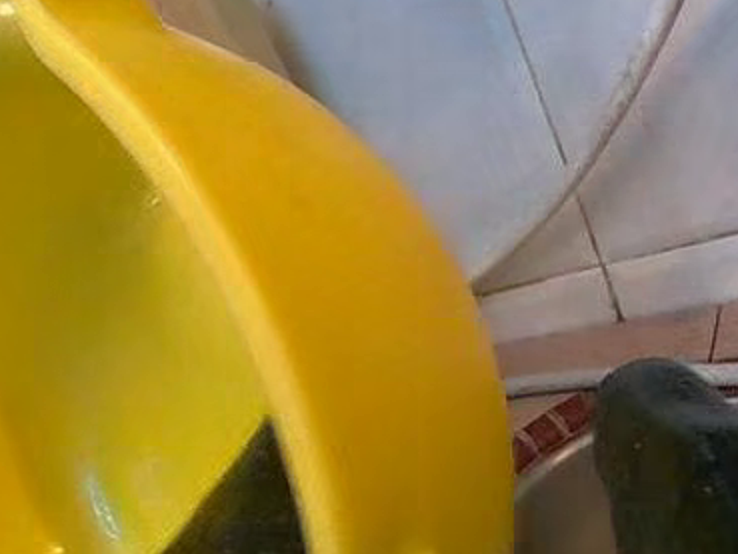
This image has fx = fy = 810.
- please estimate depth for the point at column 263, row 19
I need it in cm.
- 48.6 cm
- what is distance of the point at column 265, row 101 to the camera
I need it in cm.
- 7.1 cm
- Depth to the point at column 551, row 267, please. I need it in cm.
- 46.8 cm
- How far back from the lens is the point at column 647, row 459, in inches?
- 3.2 in
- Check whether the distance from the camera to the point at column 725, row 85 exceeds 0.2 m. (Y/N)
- Y
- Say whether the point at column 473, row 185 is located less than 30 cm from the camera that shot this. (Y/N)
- N
